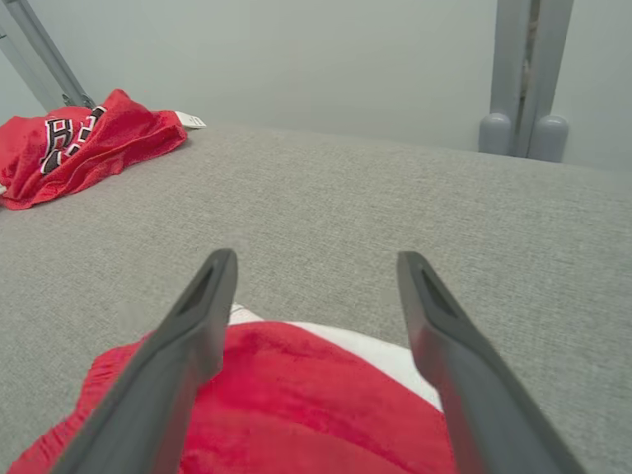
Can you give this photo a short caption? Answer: A gripper reaches over a red and white cloth on a grey surface, with another red cloth lying farther back.
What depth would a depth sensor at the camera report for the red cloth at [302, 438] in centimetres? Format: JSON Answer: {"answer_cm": 14}
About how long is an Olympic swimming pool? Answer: 50 metres
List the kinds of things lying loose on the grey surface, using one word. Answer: Cloths
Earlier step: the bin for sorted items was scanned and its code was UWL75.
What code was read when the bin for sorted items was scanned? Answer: The bin's code was UWL75.
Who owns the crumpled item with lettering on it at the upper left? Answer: I can't tell from the photo who owns it.
